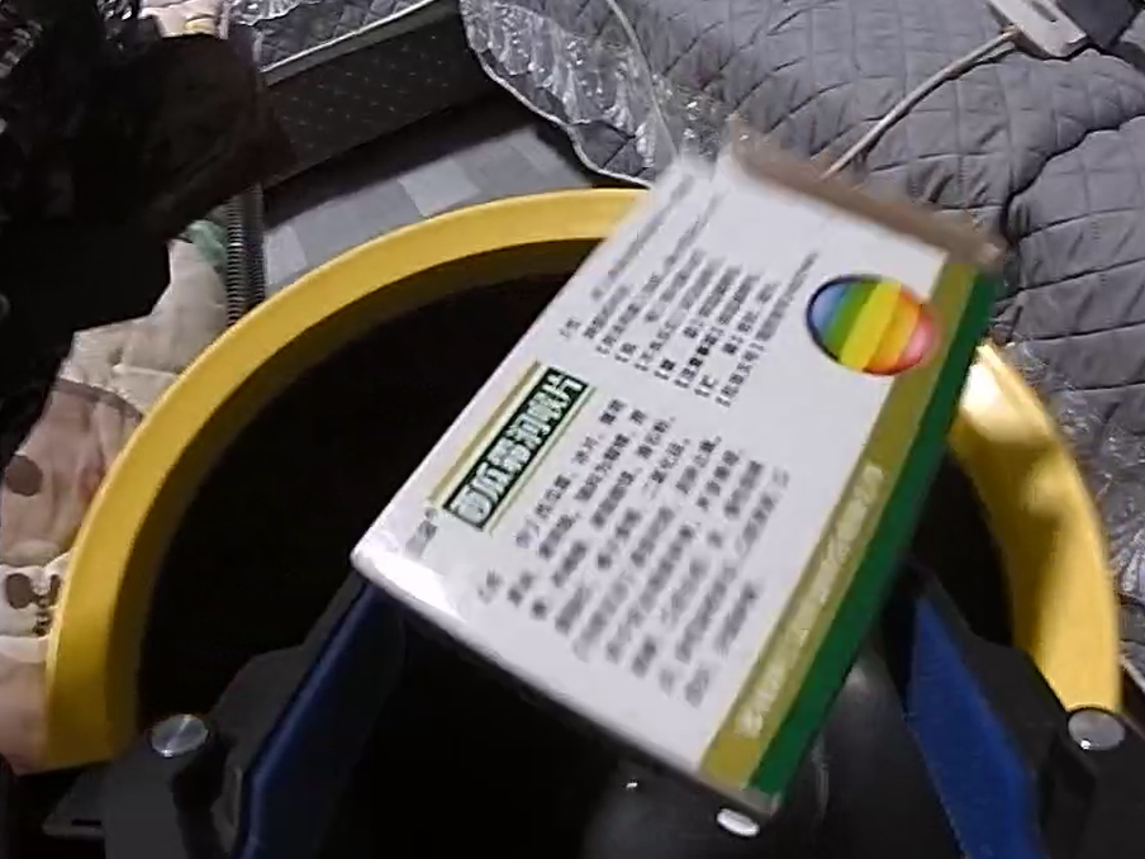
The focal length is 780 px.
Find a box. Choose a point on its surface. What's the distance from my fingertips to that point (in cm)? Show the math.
Where the fingertips would meet: at (646, 591), depth ≈ 12.9 cm
Box: at (688, 488), depth ≈ 10.3 cm
Forward = object depth - fingertip depth = 10.3 - 12.9 = -2.6 cm
Right of the fingertips ≈ 0.5 cm
Down from the fingertips ≈ -2.2 cm
Distance = sqrt(forward^2 + right^2 + down^2) = sqrt((-2.6)^2 + 0.5^2 + (-2.2)^2) = 3.4 cm
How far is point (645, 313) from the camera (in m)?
0.120
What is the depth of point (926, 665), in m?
0.092
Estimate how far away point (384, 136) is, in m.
1.279
